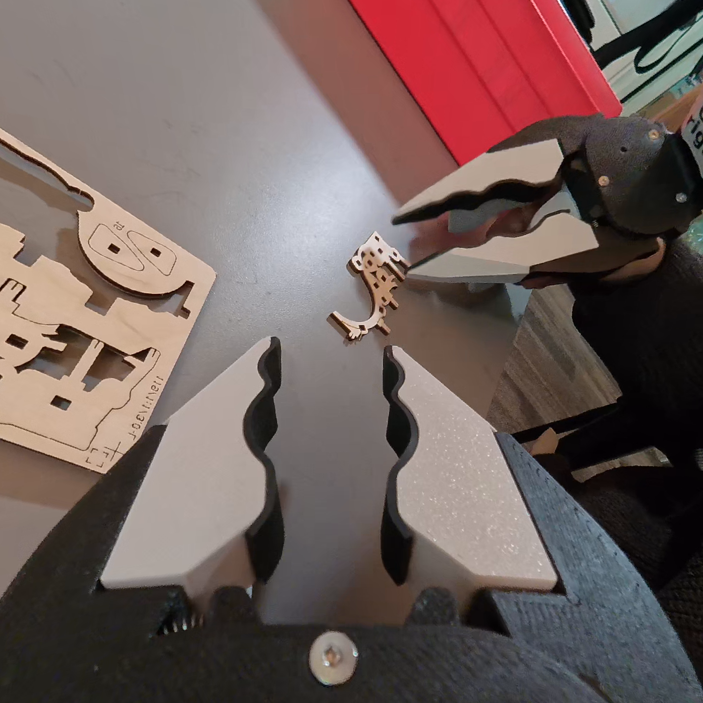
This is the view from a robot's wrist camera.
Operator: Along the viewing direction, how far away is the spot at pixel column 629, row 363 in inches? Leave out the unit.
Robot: 13.1
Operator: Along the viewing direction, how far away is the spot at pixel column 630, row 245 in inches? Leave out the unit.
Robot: 9.0
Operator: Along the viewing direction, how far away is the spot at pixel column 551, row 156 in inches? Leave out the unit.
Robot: 9.5
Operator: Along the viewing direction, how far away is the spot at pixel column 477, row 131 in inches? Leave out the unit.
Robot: 14.4
